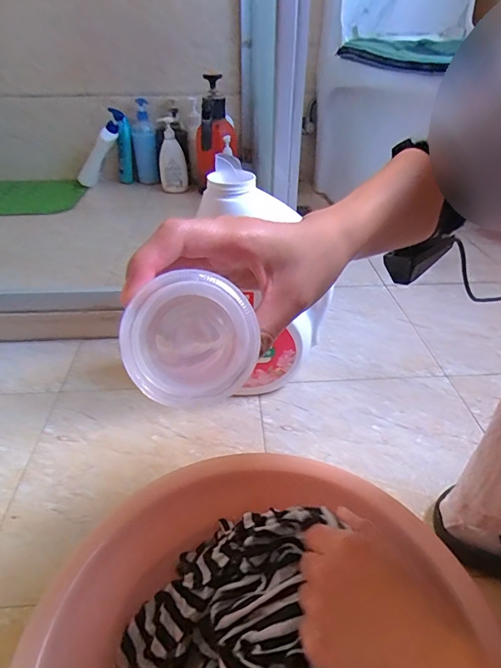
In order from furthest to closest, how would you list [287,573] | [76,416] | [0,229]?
[0,229], [76,416], [287,573]

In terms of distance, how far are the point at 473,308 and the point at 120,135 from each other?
48.76 inches

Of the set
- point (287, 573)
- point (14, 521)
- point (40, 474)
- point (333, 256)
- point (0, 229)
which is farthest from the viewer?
point (0, 229)

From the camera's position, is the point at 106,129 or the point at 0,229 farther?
the point at 106,129

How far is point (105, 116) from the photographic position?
4.980 feet

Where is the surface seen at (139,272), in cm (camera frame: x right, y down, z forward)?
(-5.1, -2.8, 19.4)

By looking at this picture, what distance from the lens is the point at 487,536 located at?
0.420 metres

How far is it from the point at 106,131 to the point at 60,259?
24.49 inches

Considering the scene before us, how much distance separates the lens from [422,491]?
1.634 ft

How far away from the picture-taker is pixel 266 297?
0.739 feet

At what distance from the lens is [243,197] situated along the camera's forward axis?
50.1 cm

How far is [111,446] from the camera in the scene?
56.4 centimetres

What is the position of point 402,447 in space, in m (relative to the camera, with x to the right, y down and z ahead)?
(0.199, 0.149, 0.558)

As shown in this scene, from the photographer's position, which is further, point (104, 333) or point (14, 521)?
point (104, 333)

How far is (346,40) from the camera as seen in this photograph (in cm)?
113.6

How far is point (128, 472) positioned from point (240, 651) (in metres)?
0.277

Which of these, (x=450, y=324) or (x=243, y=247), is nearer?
(x=243, y=247)

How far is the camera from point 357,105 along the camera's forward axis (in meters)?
1.267

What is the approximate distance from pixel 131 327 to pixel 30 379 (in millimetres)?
570

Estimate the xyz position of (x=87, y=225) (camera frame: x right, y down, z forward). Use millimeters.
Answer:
(-456, -304, 1194)

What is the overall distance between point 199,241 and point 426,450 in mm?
474

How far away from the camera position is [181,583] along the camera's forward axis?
35.6 cm

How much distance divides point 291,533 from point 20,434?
1.403 ft
